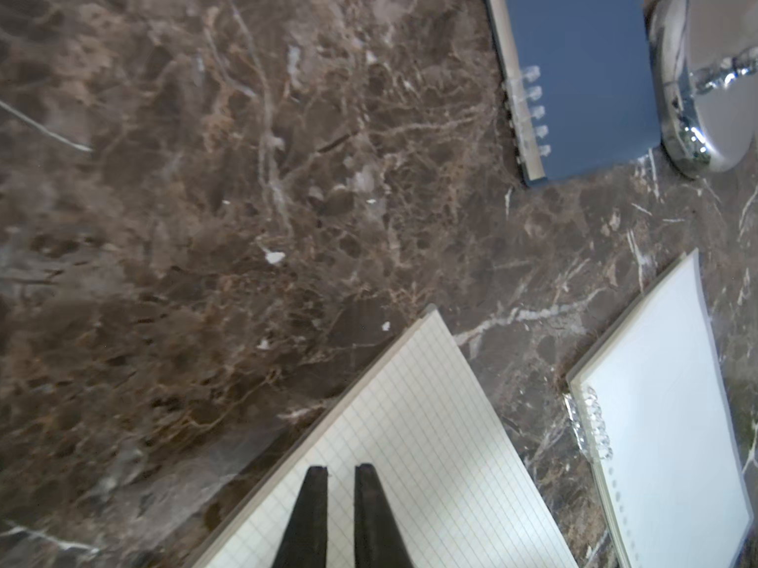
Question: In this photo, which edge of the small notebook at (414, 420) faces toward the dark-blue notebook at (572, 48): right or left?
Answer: right

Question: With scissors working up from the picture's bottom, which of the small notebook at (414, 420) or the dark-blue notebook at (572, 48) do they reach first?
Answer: the small notebook

